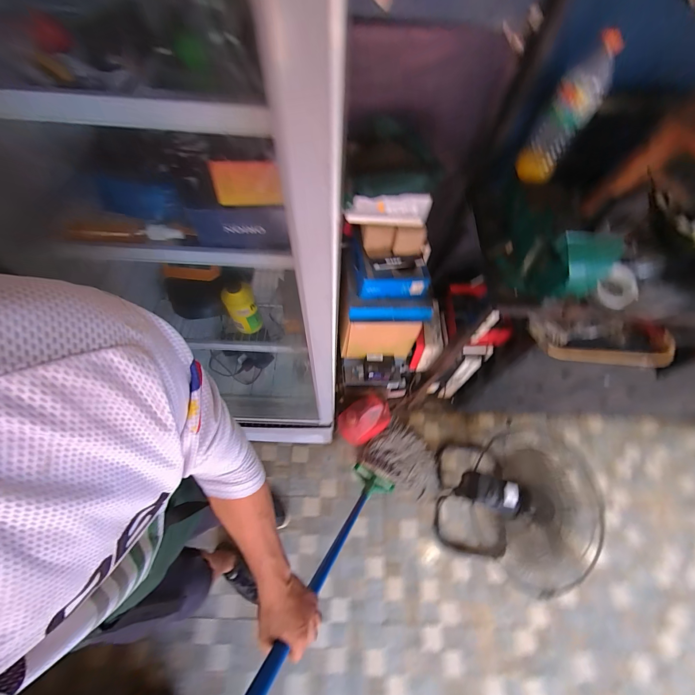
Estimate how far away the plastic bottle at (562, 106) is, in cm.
66.1
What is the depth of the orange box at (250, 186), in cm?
43.1
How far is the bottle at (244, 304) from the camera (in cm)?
76.8
